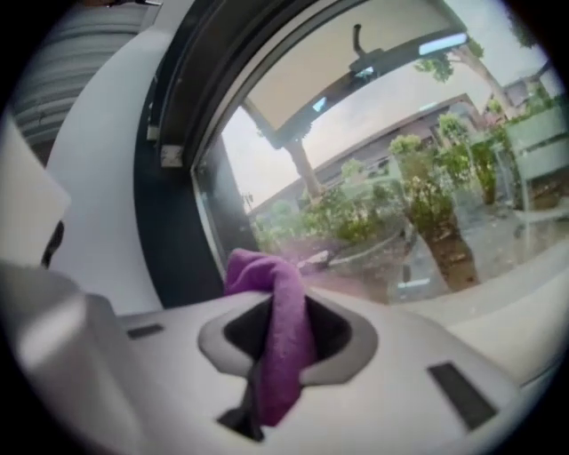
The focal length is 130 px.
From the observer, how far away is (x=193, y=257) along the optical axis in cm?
21.2

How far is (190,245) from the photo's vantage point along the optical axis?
8.42 inches

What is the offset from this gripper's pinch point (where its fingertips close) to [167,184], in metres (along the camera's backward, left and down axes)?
(-0.093, 0.220, -0.131)

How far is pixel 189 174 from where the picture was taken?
0.769 ft

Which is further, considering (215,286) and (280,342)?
(215,286)

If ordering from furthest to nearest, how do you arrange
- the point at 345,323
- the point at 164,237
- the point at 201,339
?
the point at 164,237 > the point at 345,323 > the point at 201,339

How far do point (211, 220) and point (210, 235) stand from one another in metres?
0.031

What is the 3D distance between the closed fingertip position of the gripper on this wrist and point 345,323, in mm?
61

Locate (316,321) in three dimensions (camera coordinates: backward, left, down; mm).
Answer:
(-82, -21, 68)

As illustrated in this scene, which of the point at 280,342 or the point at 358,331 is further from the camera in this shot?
the point at 280,342

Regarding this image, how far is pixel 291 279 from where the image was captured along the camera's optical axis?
0.095 metres

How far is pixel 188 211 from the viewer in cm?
22.4

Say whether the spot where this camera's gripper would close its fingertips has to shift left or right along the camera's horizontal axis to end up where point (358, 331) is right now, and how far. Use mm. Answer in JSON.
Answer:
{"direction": "right", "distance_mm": 41}

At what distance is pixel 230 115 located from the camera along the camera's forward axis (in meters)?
0.163

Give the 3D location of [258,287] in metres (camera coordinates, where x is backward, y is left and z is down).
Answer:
(-0.102, 0.023, 0.051)

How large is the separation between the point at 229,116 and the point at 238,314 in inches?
9.71

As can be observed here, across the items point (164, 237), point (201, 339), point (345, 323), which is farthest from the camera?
point (164, 237)

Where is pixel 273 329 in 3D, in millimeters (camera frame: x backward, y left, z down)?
(-78, 9, 71)

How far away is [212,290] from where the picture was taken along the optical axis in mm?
220

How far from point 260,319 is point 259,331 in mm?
11

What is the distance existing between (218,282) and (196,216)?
0.443 feet

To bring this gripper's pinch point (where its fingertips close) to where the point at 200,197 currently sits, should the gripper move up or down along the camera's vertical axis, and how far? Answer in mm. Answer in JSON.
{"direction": "up", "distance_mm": 109}

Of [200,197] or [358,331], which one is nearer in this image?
[358,331]

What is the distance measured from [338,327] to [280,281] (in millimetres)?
50

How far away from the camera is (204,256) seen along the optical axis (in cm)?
22.8

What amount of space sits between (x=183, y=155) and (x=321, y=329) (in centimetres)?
34.6

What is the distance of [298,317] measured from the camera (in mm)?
80
